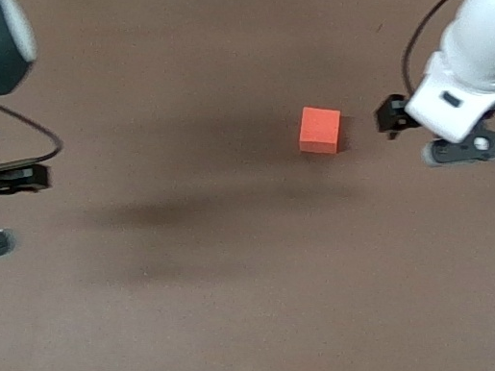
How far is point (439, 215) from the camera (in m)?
1.065
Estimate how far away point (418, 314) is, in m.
1.012
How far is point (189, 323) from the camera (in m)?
1.015
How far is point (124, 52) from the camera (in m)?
1.187
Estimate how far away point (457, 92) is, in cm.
63.6
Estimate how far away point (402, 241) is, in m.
1.052
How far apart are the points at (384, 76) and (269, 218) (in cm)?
33.2
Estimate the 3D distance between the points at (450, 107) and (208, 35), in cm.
66.7
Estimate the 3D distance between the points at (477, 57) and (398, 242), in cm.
54.3
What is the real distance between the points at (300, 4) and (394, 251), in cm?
49.4
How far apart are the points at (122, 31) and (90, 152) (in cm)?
24.5
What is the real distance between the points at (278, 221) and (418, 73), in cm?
37.1
